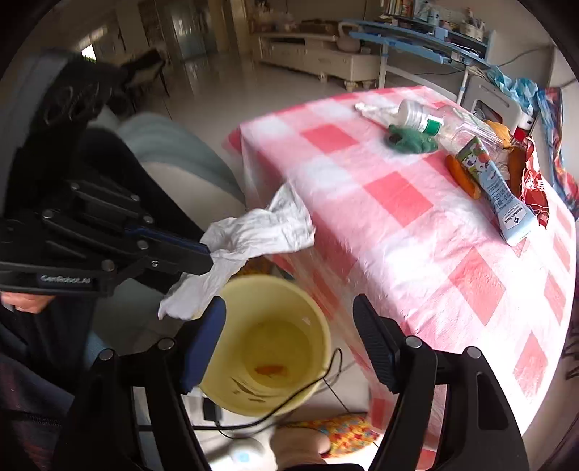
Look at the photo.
Q: What is the direct line distance between the tissue near x=253, y=236 and the point at x=312, y=426 (meters)? Leave out the unit.
A: 0.429
Q: Between the point at x=350, y=154 and the bucket near x=318, y=319, how far is it (meters)? Leave out the unit.
A: 0.220
Q: Given 0.1 metres, is the tissue near x=253, y=236 nearer the camera than that? Write 1 for yes and 0 for no.
A: 0
Q: How far is the bucket near x=318, y=319 from where the picture was taken (meters)? Leave out the unit.
A: 0.300
Q: Quick one: the point at x=253, y=175 or the point at x=350, y=154, which is farther out from the camera?
A: point at x=253, y=175
Q: camera to the point at x=187, y=304 longer than camera to the point at x=335, y=167? Write 1 for yes and 0 for no.
A: 0
Q: Camera-to-point at x=312, y=426 range (meters)? Leave out the unit.
A: 0.342
Q: Quick one: depth of the point at x=309, y=122 (meters)? Leave out the unit.
A: 0.263
